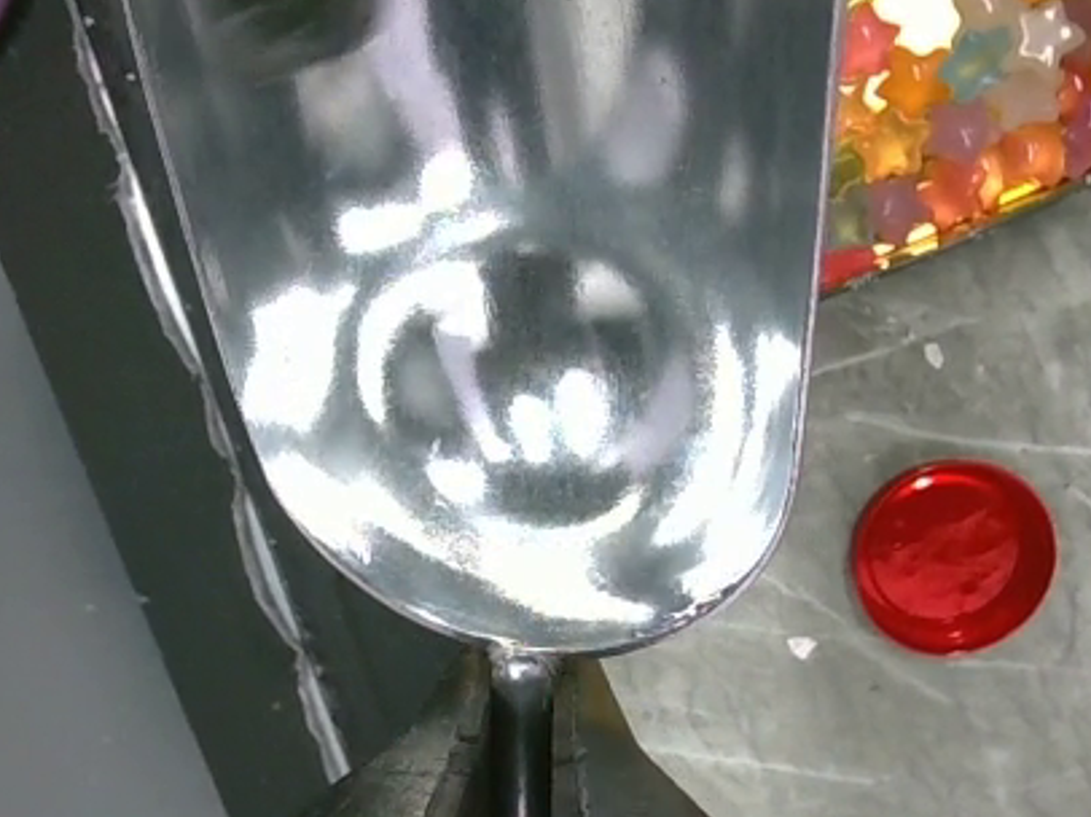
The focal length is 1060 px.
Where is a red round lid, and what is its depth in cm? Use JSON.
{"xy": [955, 552], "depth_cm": 35.1}
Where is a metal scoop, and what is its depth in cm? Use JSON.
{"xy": [495, 154], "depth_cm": 9.6}
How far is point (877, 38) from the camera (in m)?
0.307
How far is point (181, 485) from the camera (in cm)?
36.9
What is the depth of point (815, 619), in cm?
36.5
